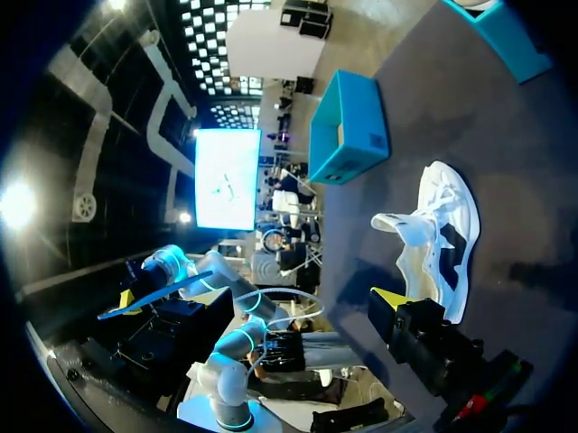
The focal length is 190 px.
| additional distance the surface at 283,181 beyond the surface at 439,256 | 3.68 m. |
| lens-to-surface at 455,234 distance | 0.21 m. |
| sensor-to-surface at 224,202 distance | 1.79 m. |
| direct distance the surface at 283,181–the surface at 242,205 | 2.17 m. |
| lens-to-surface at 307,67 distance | 3.93 m. |
